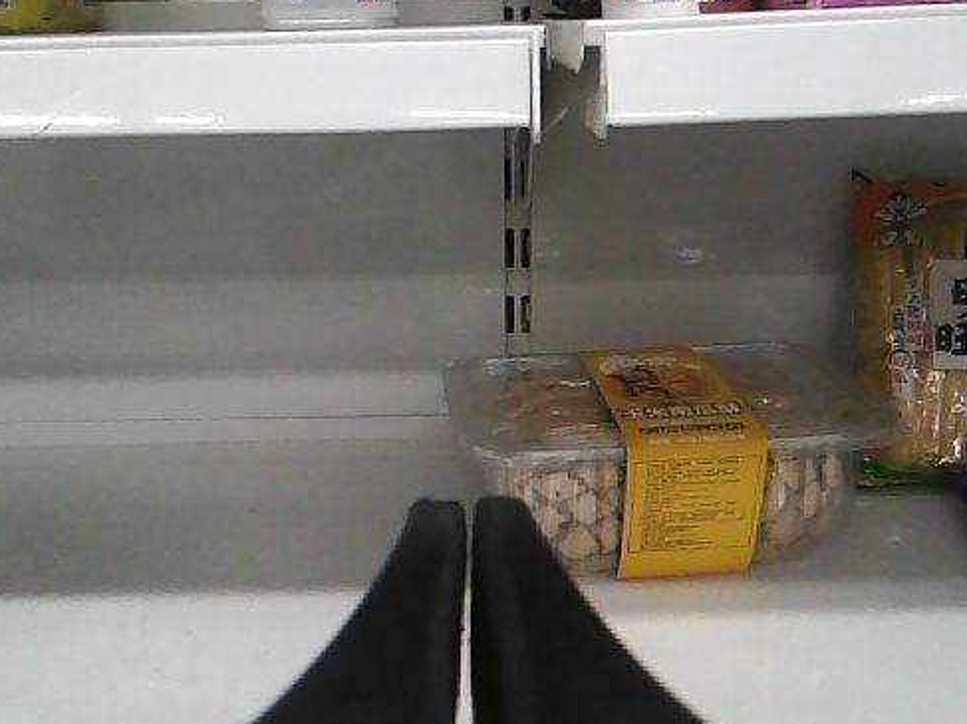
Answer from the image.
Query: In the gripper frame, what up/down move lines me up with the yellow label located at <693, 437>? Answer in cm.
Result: The up/down offset of the yellow label located at <693, 437> from the tool axis, in the gripper frame, is 16.1 cm down.
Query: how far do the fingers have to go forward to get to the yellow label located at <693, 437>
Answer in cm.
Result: Looks like 34.1 cm.
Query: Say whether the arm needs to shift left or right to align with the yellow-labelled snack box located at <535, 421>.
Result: Easy: right.
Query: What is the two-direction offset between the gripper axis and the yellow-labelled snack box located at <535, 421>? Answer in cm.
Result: The gripper should go 4.0 cm to the right and 17.1 cm down.
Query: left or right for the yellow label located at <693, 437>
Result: The yellow label located at <693, 437>? right.
